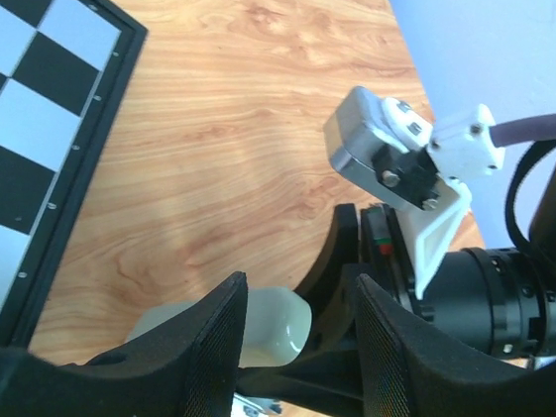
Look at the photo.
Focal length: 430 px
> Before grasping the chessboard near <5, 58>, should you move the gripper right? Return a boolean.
False
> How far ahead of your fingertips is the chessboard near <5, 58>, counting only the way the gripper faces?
Roughly 4.4 inches.
